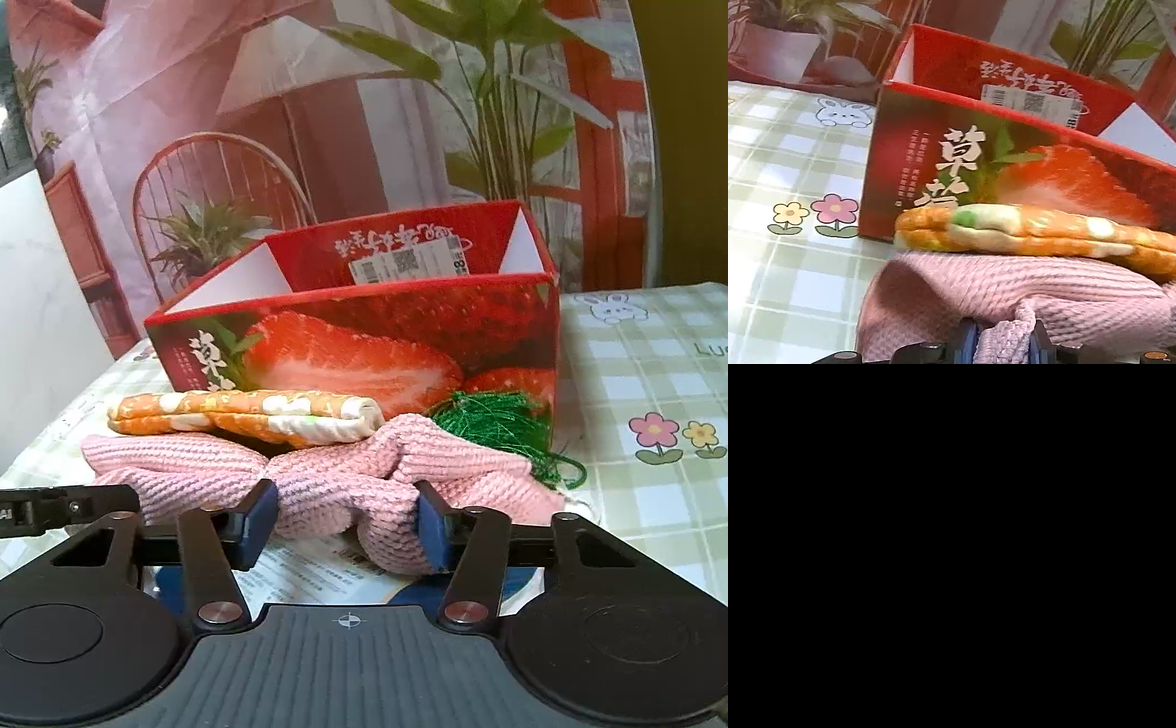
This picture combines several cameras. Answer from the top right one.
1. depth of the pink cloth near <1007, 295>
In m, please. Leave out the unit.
0.140
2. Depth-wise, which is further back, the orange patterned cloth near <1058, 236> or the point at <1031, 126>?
point at <1031, 126>
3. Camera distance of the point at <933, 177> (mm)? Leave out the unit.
269
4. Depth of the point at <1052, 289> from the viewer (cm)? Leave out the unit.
14.9
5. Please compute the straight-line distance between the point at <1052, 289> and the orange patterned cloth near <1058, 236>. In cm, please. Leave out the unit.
2.7
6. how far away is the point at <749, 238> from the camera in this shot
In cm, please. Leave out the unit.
26.3
